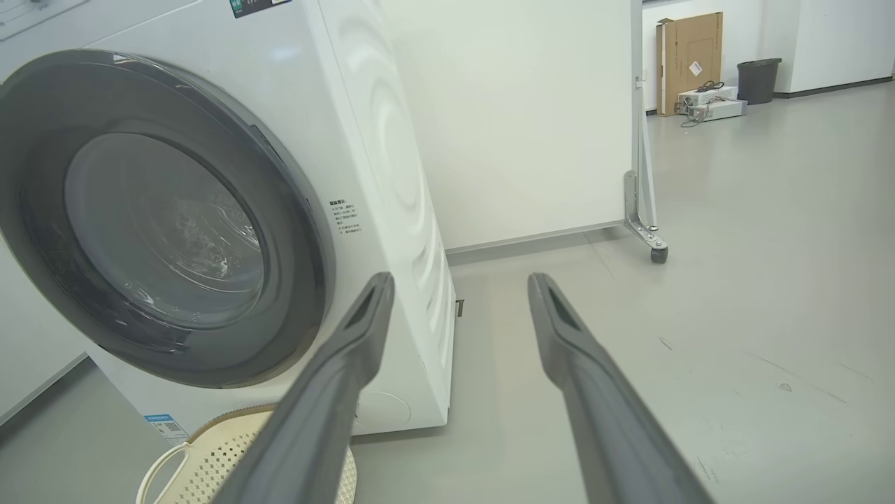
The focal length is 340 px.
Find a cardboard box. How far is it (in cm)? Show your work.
Pixel: (688, 37)
Endpoints: (656, 64), (720, 64)
Span in the image = 720 − 656 = 64 px
Real span ≈ 52.6 cm
Depth = focal length × real span ÷ span in the image = 340 × 52.6 ÷ 64 = 279.4 cm
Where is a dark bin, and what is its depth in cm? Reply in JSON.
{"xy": [756, 71], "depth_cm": 241.7}
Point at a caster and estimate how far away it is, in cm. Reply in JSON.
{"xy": [660, 253], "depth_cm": 90.9}
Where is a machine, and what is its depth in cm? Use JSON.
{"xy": [215, 194], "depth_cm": 44.9}
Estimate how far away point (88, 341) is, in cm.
54.3
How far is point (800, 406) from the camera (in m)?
0.509
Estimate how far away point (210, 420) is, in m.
0.618
